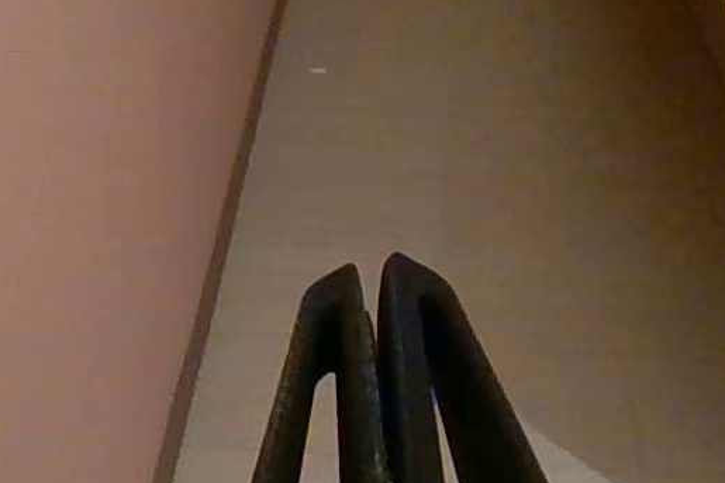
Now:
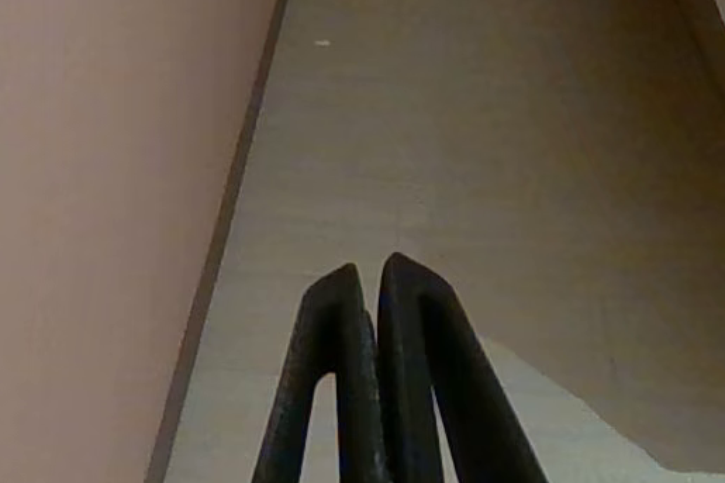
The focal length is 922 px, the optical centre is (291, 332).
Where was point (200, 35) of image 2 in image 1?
[183, 84]
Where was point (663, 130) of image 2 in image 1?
[682, 164]
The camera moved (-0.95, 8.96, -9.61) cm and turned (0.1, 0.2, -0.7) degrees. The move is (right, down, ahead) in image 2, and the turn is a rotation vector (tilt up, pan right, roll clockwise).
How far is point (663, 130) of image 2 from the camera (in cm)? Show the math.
Same point in image 1: (682, 164)
Lens distortion: small
Without the rotation = (682, 164) rotated by (-0.1, -0.2, 0.7) degrees = (680, 171)
Parallax in y = 171 - 130 = 41 px
Pixels from centre = 171 - 332 = -161 px
Depth = (focal length * move down - pixels from centre * move ahead) / parallax = (922 * 8.96 - (-161) * (-9.61)) / 41 = (8261.12 - 1547.21) / 41 = 6713.91 / 41 = 163.8 cm
